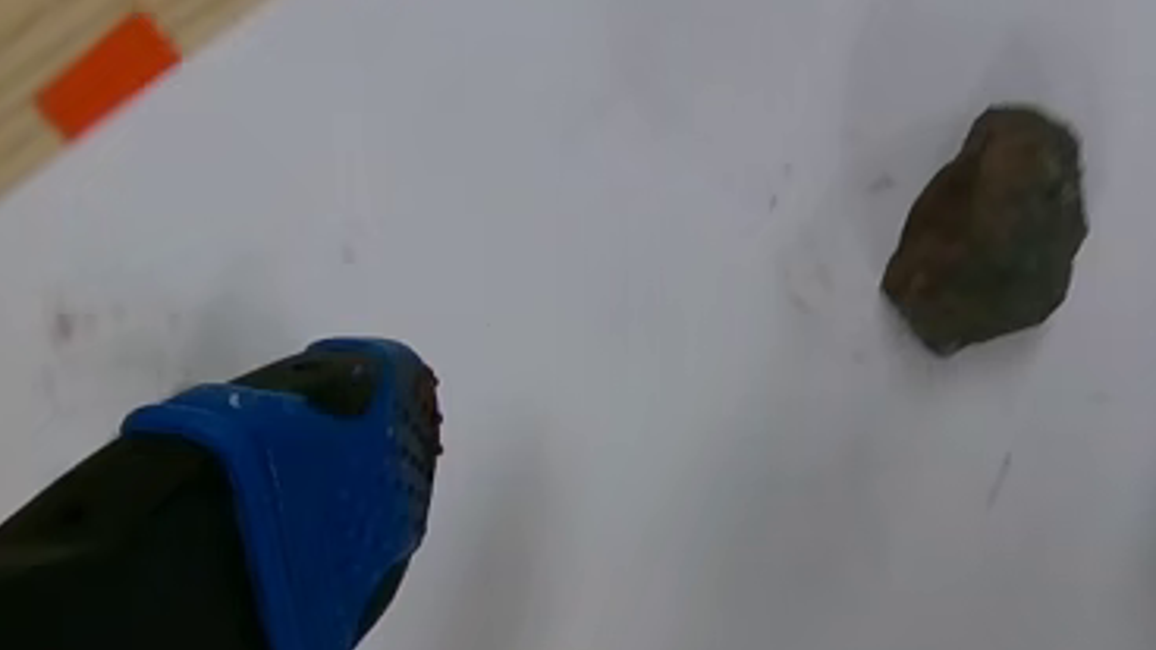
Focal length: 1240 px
- With the gripper at the image centre, which of its sides is more likely to bump the dark brown mineral, left or right?
- right
- Rotate the picture 90 degrees anticlockwise: which edge, top or bottom, is the dark brown mineral now closer to?
- top
